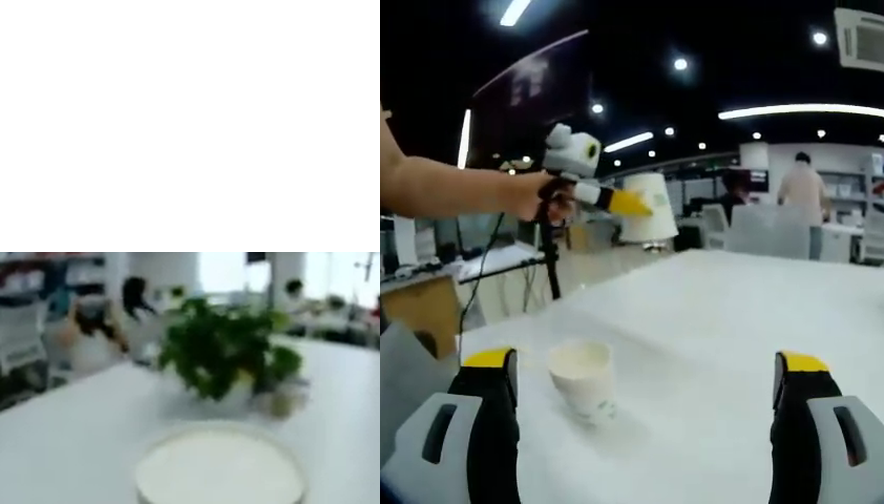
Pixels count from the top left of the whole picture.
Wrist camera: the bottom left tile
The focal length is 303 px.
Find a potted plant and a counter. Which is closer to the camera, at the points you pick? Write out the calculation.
Potted plant: pixel (220, 348), depth ≈ 66.9 cm
Counter: pixel (6, 500), depth ≈ 46.3 cm
Compare the depths: 46.3 < 66.9
Closer to the camera: counter
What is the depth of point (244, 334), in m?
0.700
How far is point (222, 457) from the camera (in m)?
0.091
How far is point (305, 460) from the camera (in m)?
0.618
